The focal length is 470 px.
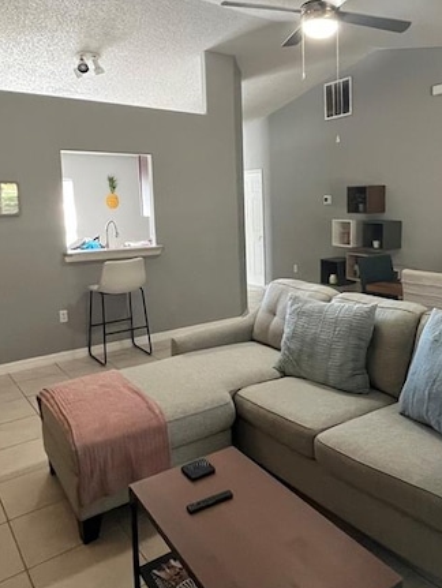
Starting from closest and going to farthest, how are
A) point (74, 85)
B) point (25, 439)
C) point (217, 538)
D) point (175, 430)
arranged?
1. point (217, 538)
2. point (175, 430)
3. point (25, 439)
4. point (74, 85)

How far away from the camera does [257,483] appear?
1731 millimetres

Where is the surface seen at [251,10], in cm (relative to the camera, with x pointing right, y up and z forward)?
(21, 183, 290)

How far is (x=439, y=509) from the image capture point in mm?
1525

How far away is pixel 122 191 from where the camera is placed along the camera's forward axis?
8042 millimetres

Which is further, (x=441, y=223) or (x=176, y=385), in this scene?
(x=441, y=223)

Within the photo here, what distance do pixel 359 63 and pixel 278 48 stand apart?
1.44m

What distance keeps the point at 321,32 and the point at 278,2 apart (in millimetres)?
950

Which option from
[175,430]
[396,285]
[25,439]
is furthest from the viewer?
[396,285]

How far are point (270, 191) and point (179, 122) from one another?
2.84 metres

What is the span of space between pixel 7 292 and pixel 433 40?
14.8 ft

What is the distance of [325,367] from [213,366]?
68cm

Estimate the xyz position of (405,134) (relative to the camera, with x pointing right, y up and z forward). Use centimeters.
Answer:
(221, 190, 522)

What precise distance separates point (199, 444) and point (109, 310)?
2.75 metres

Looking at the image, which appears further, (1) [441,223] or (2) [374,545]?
(1) [441,223]

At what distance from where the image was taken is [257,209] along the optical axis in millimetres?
7970

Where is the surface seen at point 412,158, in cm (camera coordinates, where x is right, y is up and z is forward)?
(227, 160, 520)

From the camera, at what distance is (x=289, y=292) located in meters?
3.06

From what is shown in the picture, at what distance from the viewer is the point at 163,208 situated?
504 cm

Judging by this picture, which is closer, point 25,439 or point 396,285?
point 25,439

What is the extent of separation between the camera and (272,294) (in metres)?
3.22

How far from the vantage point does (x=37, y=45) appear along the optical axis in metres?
4.38

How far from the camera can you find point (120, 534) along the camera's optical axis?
7.34 feet
